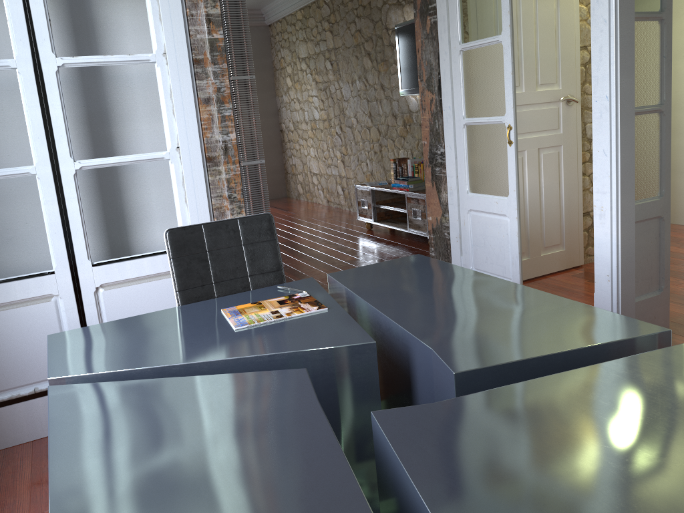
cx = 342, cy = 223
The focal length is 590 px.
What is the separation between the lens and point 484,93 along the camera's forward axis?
336 centimetres

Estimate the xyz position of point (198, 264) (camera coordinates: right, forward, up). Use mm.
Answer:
(-539, 2224, -153)

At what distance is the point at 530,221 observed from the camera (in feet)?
13.5

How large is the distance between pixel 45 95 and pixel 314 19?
6.00m

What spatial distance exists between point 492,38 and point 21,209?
2.55 m

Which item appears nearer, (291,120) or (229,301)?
(229,301)

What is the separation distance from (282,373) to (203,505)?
19.8 inches

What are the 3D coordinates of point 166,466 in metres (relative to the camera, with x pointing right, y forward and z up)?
(-0.33, 1.11, -0.45)

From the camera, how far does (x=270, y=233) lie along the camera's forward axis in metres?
2.35

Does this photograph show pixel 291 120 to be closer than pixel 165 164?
No

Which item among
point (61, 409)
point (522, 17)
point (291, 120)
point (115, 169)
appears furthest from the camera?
point (291, 120)

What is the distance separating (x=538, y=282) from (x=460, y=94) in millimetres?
1487

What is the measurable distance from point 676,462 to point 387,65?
594 centimetres

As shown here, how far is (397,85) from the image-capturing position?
253 inches

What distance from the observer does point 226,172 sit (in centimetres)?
282

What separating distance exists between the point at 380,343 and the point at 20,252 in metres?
1.89

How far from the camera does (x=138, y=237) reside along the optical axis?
302cm

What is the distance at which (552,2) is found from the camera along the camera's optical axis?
398 centimetres

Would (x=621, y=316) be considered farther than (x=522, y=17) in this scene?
No

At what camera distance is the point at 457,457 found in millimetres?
1051

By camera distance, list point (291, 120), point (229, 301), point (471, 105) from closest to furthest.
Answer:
point (229, 301) < point (471, 105) < point (291, 120)

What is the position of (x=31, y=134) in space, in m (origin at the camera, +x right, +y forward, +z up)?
(-1.29, 2.45, 0.37)

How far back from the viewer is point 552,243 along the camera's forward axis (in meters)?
4.25
